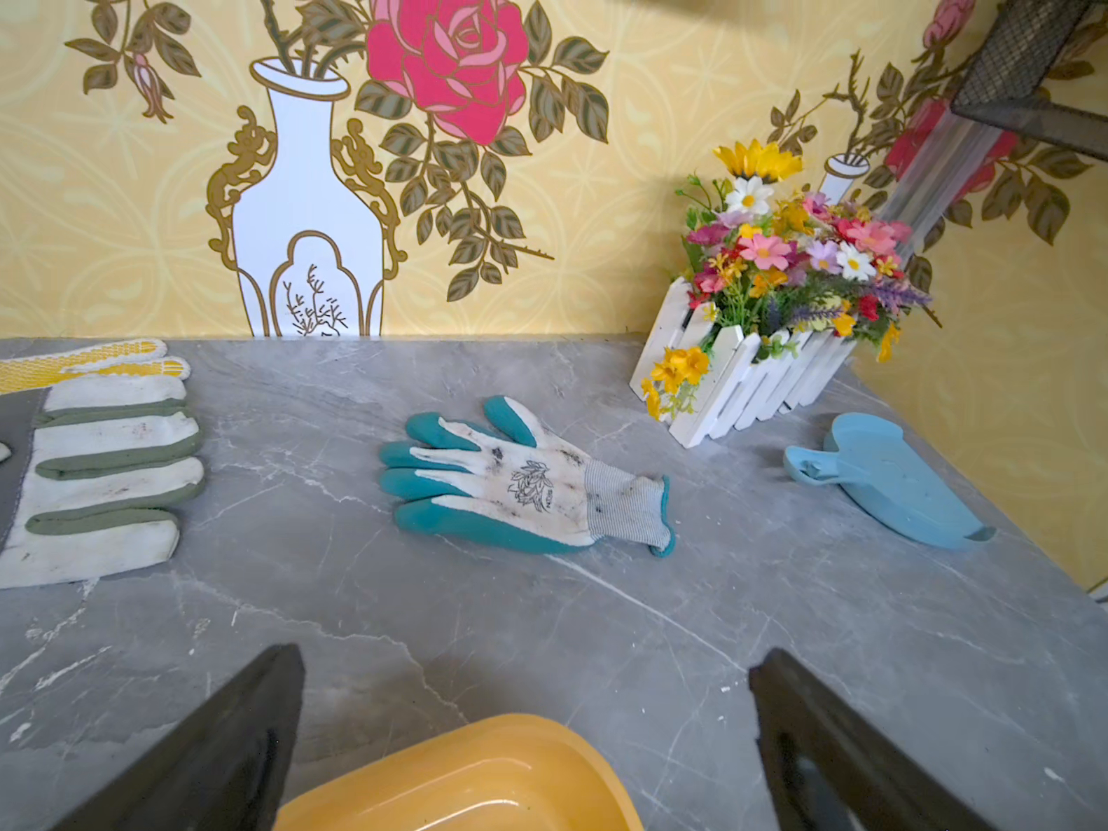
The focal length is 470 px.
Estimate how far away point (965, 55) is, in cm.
48.9
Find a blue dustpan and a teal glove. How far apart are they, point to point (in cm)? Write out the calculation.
Blue dustpan: pixel (870, 462), depth ≈ 46.4 cm
Teal glove: pixel (520, 492), depth ≈ 35.1 cm
Offset across the image ≈ 34.7 cm
Depth offset = 46.4 − 35.1 = 11.3 cm
Distance = √(offset across the image² + depth offset²) = √(34.7² + 11.3²) = 36.5 cm
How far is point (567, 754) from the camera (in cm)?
20.2
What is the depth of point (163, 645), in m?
0.256
